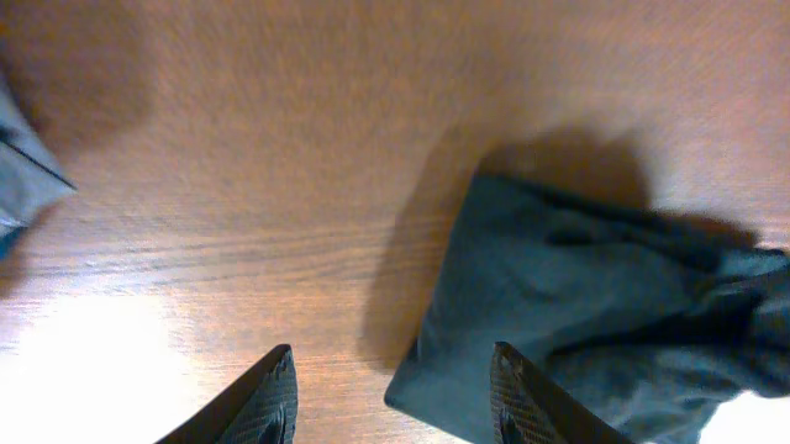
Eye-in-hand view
Question: How far does the hand need to go straight ahead to be even with the wrinkled cloth located at <640, 306> (inches)? No need to be exact. Write numbers in words.
Answer: Four inches

Question: How far to the left or right of where the gripper is pointing is the wrinkled cloth located at <640, 306> (inches)? No need to be exact. Write numbers in words.
Answer: Right: five inches

